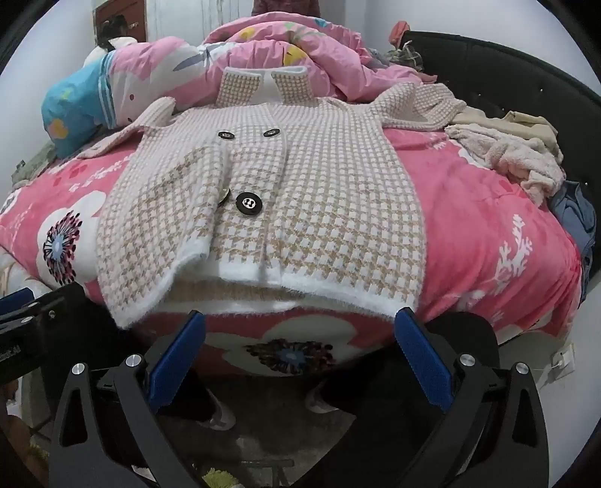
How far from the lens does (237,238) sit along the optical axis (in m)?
0.209

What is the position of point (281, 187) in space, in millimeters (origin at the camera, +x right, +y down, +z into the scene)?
(-18, -68, 252)

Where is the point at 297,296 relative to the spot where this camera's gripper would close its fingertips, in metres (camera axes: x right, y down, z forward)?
(-0.002, 0.007, 0.082)

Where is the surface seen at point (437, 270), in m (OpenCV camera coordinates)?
(0.144, 0.023, 0.211)

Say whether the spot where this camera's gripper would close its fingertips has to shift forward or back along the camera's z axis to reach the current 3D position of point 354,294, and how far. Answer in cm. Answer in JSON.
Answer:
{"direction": "forward", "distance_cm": 7.2}

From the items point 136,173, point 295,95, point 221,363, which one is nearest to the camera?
point 136,173

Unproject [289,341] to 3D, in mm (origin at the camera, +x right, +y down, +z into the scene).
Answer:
(-10, 112, 268)

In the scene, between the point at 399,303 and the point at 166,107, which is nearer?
the point at 399,303

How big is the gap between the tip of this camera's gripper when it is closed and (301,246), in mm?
94

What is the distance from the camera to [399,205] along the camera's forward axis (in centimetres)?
24.2

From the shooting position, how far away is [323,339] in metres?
0.255

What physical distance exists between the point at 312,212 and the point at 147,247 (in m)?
0.178

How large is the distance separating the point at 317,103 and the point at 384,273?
0.486 m

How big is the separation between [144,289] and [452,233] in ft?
1.119

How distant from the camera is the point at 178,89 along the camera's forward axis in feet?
1.624

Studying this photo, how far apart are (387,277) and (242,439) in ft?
2.009

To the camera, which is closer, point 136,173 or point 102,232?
point 102,232

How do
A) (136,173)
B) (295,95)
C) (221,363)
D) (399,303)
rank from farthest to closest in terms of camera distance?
(295,95), (221,363), (136,173), (399,303)

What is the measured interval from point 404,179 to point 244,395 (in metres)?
0.654

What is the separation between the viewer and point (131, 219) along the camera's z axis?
0.727 ft

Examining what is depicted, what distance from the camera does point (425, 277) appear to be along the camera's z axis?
0.690 feet

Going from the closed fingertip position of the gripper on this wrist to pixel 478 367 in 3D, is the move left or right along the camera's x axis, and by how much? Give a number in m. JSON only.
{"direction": "right", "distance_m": 0.062}

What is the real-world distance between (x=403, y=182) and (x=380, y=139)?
0.384 feet

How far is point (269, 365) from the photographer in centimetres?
34.7

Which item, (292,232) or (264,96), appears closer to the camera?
(292,232)

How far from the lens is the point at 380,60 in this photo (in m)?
0.698

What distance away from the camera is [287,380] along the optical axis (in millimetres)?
603
